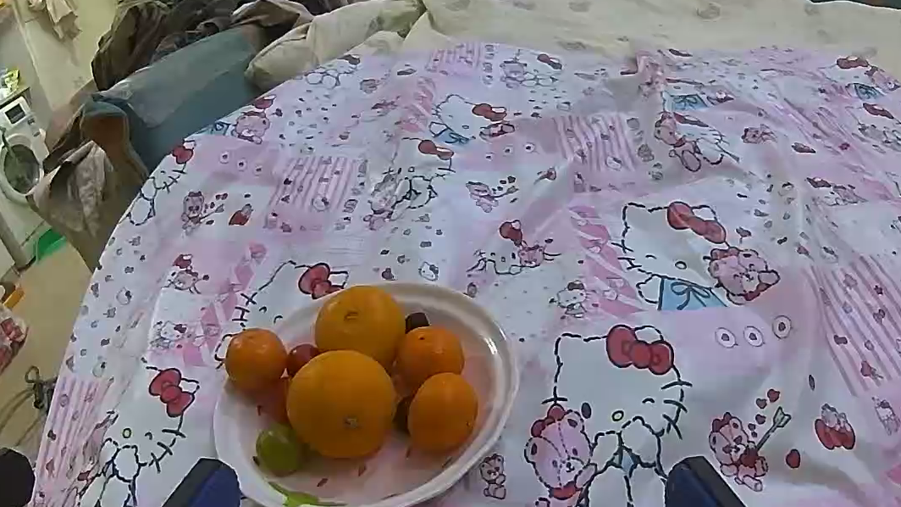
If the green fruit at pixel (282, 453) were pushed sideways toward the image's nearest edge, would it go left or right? Left.
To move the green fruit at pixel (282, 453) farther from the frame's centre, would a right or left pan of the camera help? Right.
